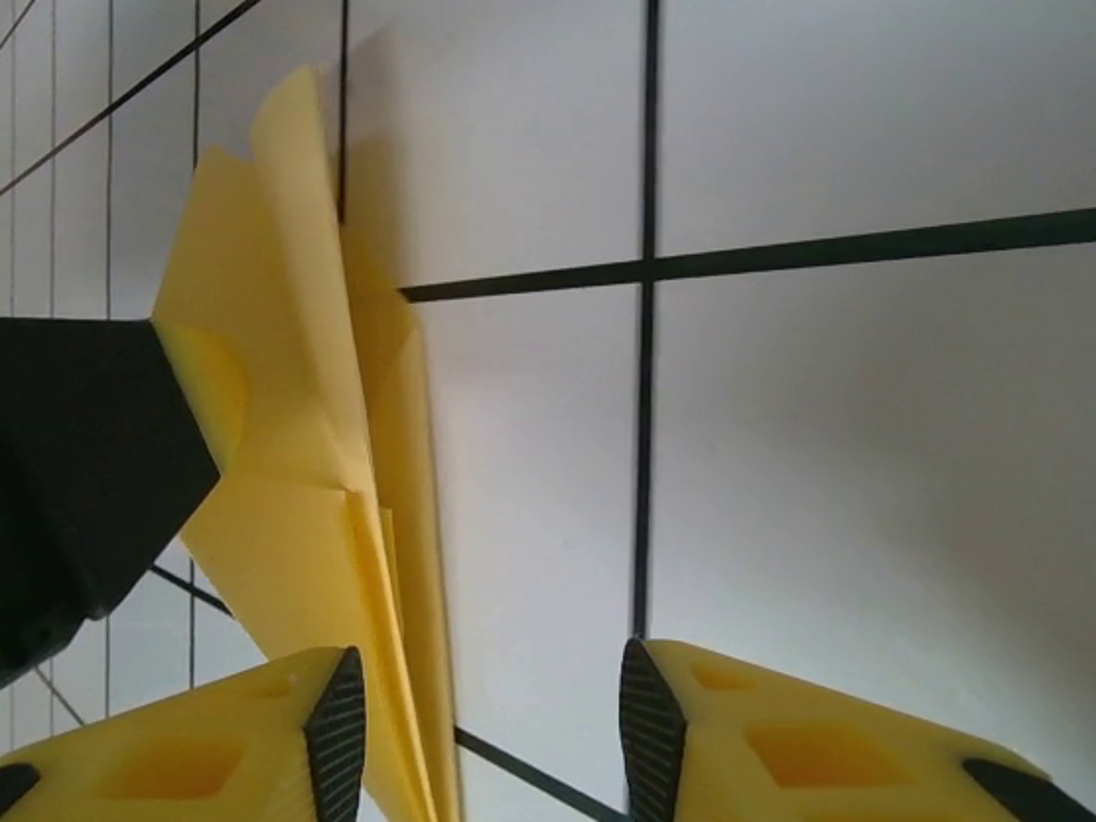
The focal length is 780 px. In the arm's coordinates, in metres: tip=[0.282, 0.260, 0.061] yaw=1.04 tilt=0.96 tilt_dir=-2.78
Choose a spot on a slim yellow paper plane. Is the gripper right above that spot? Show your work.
Slim yellow paper plane: at (300, 369)
Spot straight below the gripper: (723, 619)
Gap right in the image ≈ -0.106 m
Gap up in the image ≈ 0.050 m
Image right, in the arm's axes = (cos(yaw), sin(yaw)) = (cos(1.04), sin(1.04)) = (0.506, 0.862)
Image up, in the arm's axes = (-sin(yaw), cos(yaw)) = (-0.862, 0.506)
Move = gap right · image right + gap up · image up = -0.106 · (0.506, 0.862) + 0.050 · (-0.862, 0.506) = (-0.097, -0.066) m
Target = tip + move = (0.282, 0.260) + (-0.097, -0.066) = (0.185, 0.194) m
Distance to move = √((-0.097)² + (-0.066)²) = 0.117 m
Lined up (within 0.02 m)? 0.117 ≥ 0.02, so no
